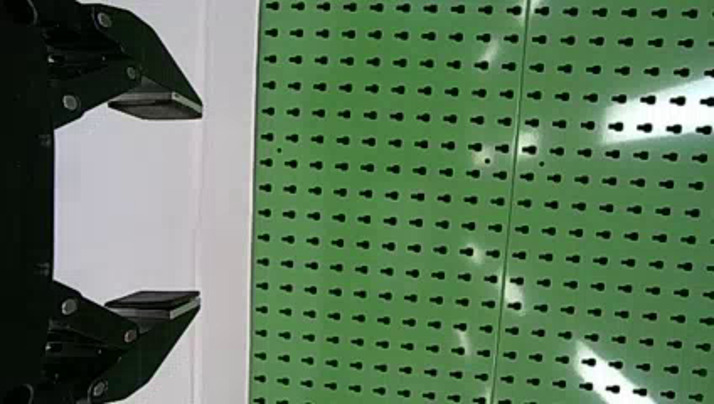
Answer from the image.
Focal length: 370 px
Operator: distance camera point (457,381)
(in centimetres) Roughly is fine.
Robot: about 71 centimetres
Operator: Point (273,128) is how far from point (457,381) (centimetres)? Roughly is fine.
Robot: about 61 centimetres
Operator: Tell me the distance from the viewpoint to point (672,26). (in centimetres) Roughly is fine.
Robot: about 63 centimetres
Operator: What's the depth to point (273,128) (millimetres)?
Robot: about 707 millimetres
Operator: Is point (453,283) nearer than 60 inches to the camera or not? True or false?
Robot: true
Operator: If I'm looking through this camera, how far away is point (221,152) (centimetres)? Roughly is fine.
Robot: about 62 centimetres
